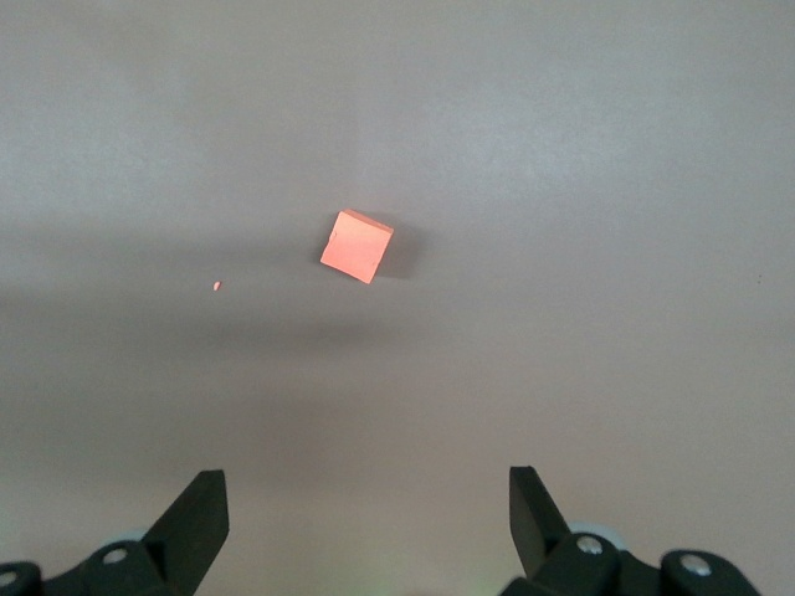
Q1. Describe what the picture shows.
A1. A small orange-pink block and a tiny speck of similar colour lie on a plain grey surface, with two black gripper fingers at the bottom corners.

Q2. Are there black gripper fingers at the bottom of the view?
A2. Yes, two black gripper fingers reach in from the bottom of the view.

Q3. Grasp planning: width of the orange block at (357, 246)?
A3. around 6.3 cm

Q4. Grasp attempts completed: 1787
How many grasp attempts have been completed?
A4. 1787 grasp attempts have been completed.

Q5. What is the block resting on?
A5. The block is resting on a smooth grey surface.

